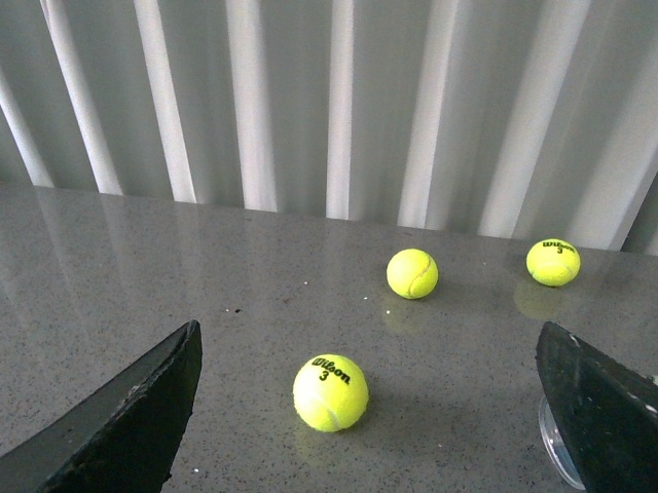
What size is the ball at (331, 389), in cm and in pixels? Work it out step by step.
Real span ≈ 6.7 cm
Opposite edges: (331, 354), (331, 431)
Span in the image = 431 - 354 = 77 px
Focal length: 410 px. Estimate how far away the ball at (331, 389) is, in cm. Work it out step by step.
Distance from the camera = focal length · real span / span in the image = 410 · 6.7 / 77 = 35.7 cm
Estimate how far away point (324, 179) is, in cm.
72.7
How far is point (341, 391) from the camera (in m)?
0.355
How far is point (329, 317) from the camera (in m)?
0.520
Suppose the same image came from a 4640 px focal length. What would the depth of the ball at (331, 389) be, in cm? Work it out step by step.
Distance from the camera = focal length · real span / span in the image = 4640 · 6.7 / 77 = 403.7 cm
